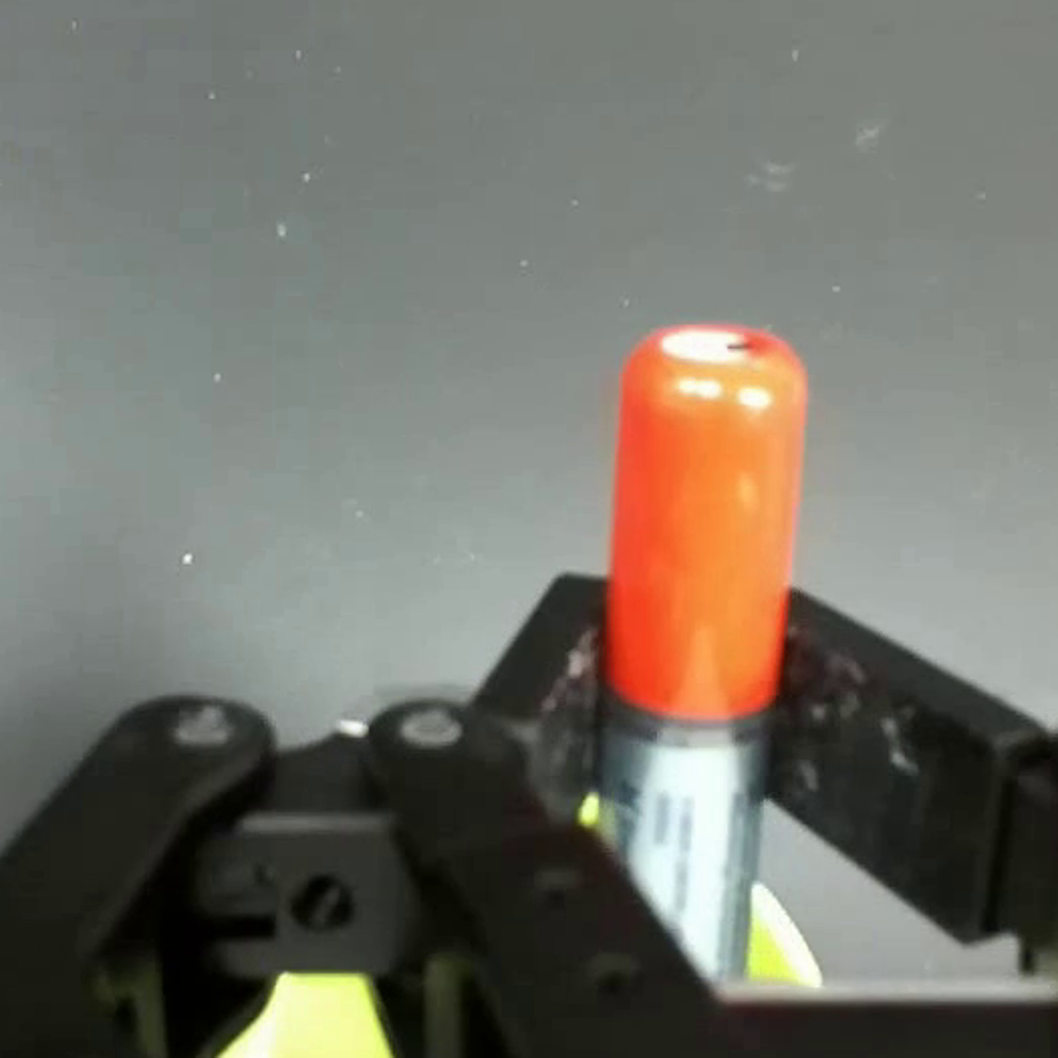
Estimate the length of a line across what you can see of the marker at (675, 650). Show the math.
Physical size ≈ 1.7 cm
Opposite edges: (604, 645), (781, 658)
Size in pixels = √((781 - 604)² + (658 - 645)²) = 177 px
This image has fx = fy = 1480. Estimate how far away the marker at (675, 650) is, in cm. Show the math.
Distance = focal length · physical size / size in pixels = 1480 · 1.7 / 177 = 14.2 cm
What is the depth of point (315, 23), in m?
0.31
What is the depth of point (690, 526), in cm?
14.2
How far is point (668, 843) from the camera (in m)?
0.10
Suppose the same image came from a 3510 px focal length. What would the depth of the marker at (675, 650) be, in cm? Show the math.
Distance = focal length · physical size / size in pixels = 3510 · 1.7 / 177 = 33.7 cm
